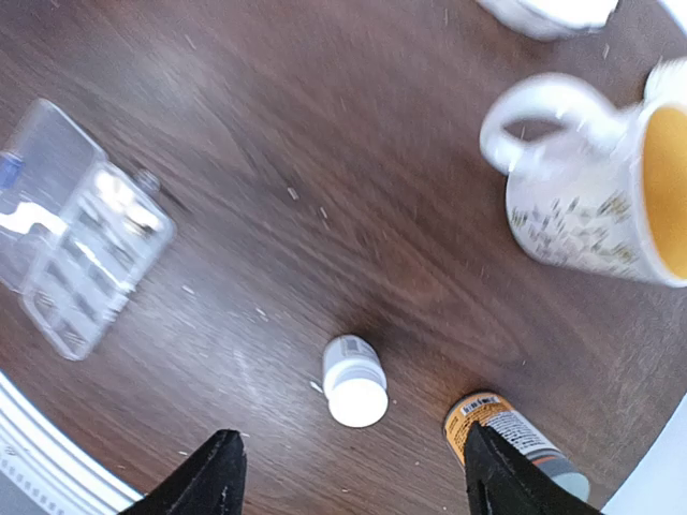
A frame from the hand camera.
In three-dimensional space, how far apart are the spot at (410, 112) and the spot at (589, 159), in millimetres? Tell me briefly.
Roughly 118 millimeters in a straight line.

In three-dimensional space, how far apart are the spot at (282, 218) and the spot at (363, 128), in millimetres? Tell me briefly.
Roughly 75 millimeters in a straight line.

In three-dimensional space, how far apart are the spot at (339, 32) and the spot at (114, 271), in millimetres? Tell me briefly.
Roughly 218 millimeters in a straight line.

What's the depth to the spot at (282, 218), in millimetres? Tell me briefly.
Looks like 217 millimeters.

